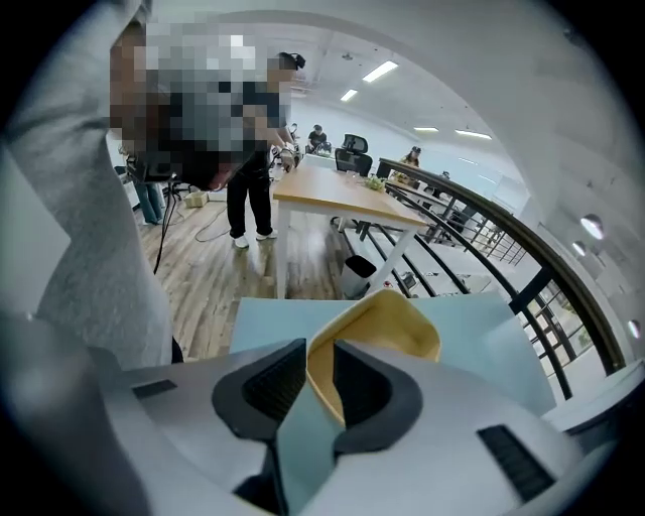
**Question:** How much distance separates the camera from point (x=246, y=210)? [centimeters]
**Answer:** approximately 200.3 centimeters

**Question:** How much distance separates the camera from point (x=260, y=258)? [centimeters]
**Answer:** approximately 136.7 centimeters

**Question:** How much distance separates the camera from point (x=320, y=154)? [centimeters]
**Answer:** approximately 330.4 centimeters

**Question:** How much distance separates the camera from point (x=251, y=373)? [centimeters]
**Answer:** approximately 5.9 centimeters

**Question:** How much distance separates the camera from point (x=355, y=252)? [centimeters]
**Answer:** approximately 162.5 centimeters

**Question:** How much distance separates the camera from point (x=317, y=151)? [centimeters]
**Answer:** approximately 329.4 centimeters

